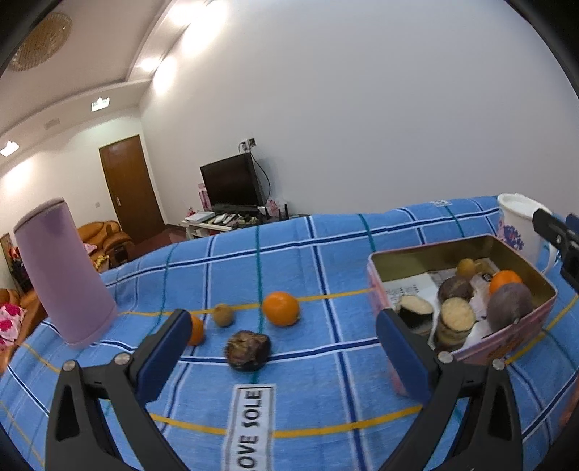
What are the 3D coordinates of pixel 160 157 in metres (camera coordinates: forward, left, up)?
(3.041, 2.026, 1.496)

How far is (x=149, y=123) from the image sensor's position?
9.463 feet

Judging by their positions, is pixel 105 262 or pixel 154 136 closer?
pixel 105 262

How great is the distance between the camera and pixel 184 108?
6.801 ft

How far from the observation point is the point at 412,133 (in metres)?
0.91

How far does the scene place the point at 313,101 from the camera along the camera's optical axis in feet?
3.87

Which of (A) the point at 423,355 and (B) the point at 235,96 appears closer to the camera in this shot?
(A) the point at 423,355

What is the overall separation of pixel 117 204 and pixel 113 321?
4.12 metres

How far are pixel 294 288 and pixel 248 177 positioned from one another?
1.54m

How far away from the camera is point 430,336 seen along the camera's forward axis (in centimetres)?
16.1

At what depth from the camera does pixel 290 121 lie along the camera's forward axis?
1.36m

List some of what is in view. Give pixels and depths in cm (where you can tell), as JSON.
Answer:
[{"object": "small brownish-yellow fruit", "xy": [223, 314], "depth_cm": 24.6}, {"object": "tangerine", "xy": [280, 309], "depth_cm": 22.5}, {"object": "smaller orange fruit", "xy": [196, 330]}, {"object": "lilac flask", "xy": [65, 272]}, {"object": "blue plaid cloth", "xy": [311, 261], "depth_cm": 29.1}, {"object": "pink tin", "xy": [507, 337]}]

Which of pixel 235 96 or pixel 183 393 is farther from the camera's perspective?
pixel 235 96

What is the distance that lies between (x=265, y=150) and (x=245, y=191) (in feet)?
1.23

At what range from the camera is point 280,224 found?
1.097ft

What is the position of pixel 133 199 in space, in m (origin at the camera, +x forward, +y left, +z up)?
(3.423, 2.817, 0.916)

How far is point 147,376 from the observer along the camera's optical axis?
0.198 ft

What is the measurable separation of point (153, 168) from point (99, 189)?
1151 mm
